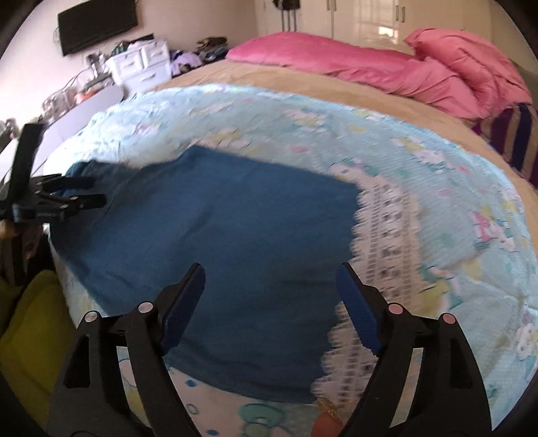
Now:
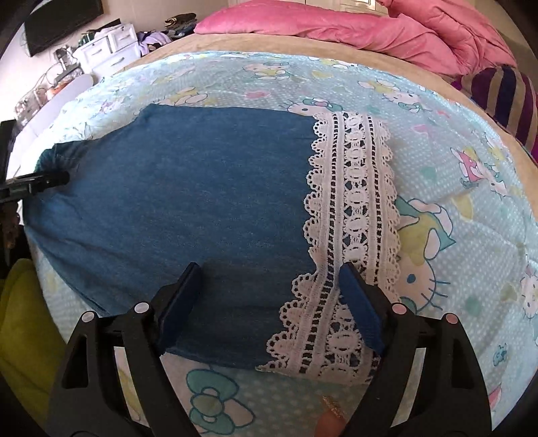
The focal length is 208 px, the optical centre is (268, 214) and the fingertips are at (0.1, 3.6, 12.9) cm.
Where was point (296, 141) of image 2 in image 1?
[339, 209]
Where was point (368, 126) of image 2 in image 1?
[404, 200]
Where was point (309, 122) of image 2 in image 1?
[352, 191]
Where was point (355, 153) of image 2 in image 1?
[392, 224]
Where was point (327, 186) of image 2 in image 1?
[366, 252]
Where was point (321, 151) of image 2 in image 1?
[362, 221]
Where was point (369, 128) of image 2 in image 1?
[405, 202]
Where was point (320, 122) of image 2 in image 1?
[363, 193]
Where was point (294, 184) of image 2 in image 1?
[338, 250]
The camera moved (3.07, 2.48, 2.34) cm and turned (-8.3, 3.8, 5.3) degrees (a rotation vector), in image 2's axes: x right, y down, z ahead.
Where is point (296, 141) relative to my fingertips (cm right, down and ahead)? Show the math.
Same point in image 1: (339, 209)
Lens distortion: too large to triangulate
Estimated depth ≈ 16.4 cm
Right of the camera ≈ 2.3 cm
Down from the camera ≈ -6.1 cm
From the fingertips = (right, down, depth) − fingertips = (2.3, -6.1, 16.4) − (0.1, 3.6, 12.9) = (2.2, -9.7, 3.5) cm
Between the fingers? no
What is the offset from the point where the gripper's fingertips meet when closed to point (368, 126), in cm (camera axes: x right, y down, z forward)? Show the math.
Same point in image 1: (404, 200)
Lens distortion: too large to triangulate
Estimated depth ≈ 15.0 cm
Right of the camera ≈ 8.4 cm
Down from the camera ≈ -7.5 cm
From the fingertips = (right, down, depth) − fingertips = (8.4, -7.5, 15.0) − (0.1, 3.6, 12.9) = (8.3, -11.1, 2.1) cm
Between the fingers? no
